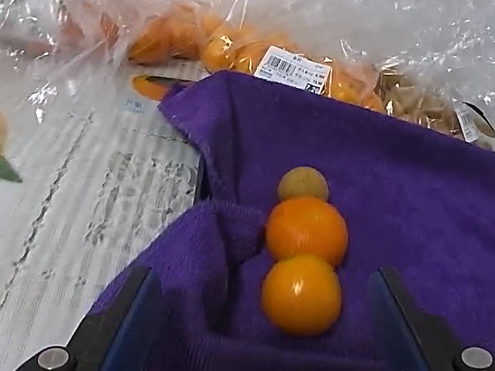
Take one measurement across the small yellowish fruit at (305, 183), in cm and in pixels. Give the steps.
True span ≈ 2.6 cm
Edges: (279, 183), (327, 184)
Apparent span = √((327 − 279)² + (184 − 183)²) = 48 px
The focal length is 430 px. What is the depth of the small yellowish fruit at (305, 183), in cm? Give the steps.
Distance from the camera = focal length × true span / apparent span = 430 × 2.6 / 48 = 23.3 cm
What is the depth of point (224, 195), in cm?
20.1
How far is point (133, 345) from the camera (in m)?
0.091
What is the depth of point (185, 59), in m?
0.371
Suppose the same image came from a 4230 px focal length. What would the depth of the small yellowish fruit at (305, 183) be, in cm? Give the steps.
Distance from the camera = focal length × true span / apparent span = 4230 × 2.6 / 48 = 229.1 cm
